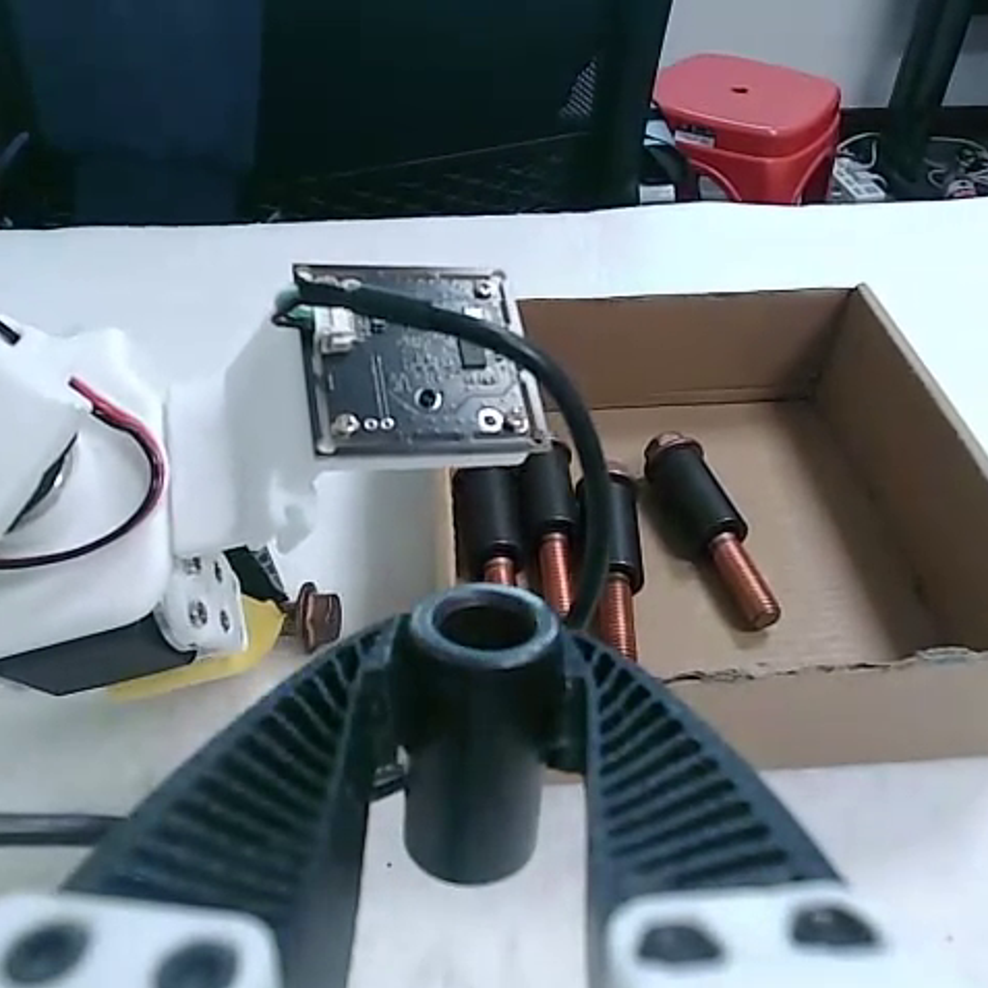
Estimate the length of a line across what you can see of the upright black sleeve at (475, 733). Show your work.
Physical size ≈ 2.0 cm
Opposite edges: (401, 728), (554, 740)
Size in the image = √((554 − 401)² + (740 − 728)²) = 153 px
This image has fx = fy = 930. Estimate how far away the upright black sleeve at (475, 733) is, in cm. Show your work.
Depth = focal length × physical size / size in the image = 930 × 2.0 / 153 = 12.2 cm
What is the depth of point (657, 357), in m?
0.33
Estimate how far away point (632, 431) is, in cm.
33.4
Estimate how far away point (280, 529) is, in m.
0.17
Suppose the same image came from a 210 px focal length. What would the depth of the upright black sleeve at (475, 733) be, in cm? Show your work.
Depth = focal length × physical size / size in the image = 210 × 2.0 / 153 = 2.7 cm
